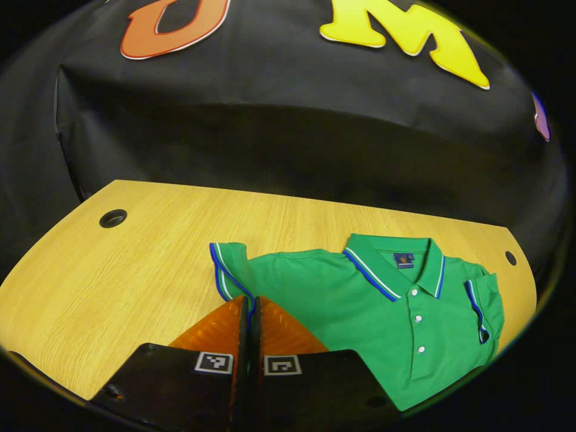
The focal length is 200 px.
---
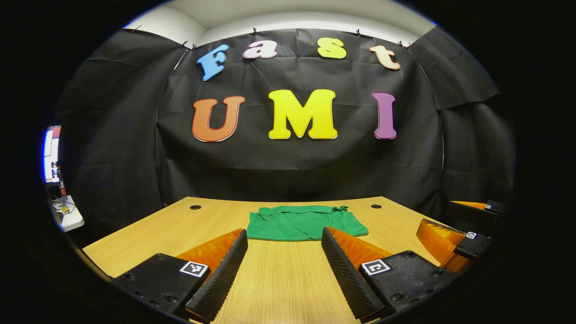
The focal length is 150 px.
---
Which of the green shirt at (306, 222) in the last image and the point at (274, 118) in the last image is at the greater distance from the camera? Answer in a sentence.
The point at (274, 118) in the last image is farther.
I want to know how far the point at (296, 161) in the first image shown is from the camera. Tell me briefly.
Roughly 0.362 meters.
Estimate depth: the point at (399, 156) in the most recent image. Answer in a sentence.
I'd say 0.617 meters.
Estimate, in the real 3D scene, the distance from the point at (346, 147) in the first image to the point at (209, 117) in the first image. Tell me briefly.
Just about 0.275 meters.
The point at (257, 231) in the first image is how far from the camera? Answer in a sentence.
The point at (257, 231) in the first image sits about 0.269 meters away.
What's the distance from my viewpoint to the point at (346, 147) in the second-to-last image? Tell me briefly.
Approximately 0.339 meters.
